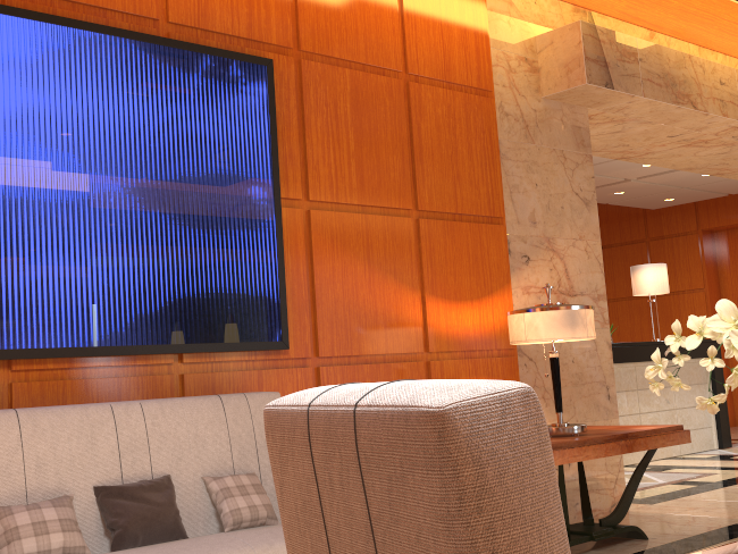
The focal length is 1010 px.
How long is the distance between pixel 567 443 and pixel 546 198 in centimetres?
211

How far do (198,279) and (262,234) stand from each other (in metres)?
0.45

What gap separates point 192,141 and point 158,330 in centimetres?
90

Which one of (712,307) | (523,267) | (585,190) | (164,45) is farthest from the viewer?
(712,307)

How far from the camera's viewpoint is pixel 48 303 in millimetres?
4040

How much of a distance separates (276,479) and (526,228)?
517 centimetres

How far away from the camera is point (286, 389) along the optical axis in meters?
4.89

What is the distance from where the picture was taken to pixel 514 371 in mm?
6080

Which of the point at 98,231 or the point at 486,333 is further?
the point at 486,333

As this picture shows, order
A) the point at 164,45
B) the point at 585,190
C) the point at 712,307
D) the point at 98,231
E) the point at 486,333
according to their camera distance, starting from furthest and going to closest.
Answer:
the point at 712,307, the point at 585,190, the point at 486,333, the point at 164,45, the point at 98,231

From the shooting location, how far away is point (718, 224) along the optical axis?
13783 mm

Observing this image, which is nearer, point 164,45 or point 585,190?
point 164,45

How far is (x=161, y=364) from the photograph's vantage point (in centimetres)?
446

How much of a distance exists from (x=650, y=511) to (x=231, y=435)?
3.48 m

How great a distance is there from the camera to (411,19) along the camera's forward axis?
5832 mm

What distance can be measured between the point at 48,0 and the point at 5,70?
44cm

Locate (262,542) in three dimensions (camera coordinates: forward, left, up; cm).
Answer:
(386, 41, -101)

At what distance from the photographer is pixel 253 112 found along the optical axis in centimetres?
488

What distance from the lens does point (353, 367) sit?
5.21 metres

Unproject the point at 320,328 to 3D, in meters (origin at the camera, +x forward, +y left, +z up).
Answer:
(5.08, 0.24, -0.26)

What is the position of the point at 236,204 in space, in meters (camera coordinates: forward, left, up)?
(4.75, 0.63, 0.34)

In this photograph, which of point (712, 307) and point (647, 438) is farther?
point (712, 307)

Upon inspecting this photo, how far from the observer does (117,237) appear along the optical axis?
429 cm
